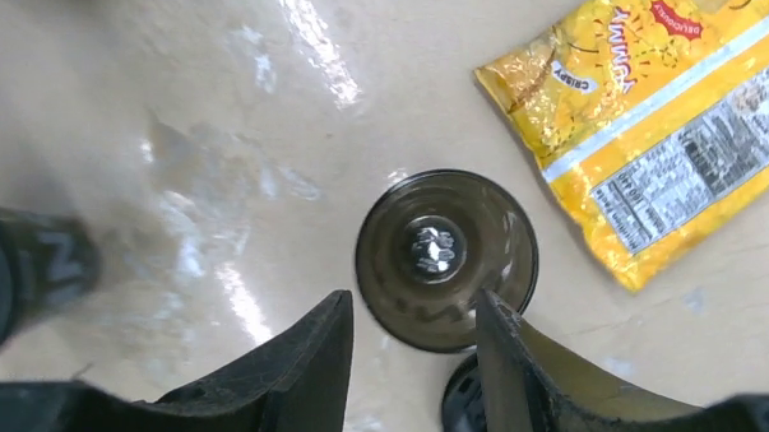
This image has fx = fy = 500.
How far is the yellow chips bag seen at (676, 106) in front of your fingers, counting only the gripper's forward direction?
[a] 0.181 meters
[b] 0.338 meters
[a]
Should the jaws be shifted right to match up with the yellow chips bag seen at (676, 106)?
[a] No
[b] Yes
[b]
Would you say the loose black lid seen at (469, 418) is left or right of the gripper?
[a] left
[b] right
[b]
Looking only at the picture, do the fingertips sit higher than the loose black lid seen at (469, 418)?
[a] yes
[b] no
[a]
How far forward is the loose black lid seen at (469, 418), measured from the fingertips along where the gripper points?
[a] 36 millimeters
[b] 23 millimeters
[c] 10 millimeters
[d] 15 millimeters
[a]
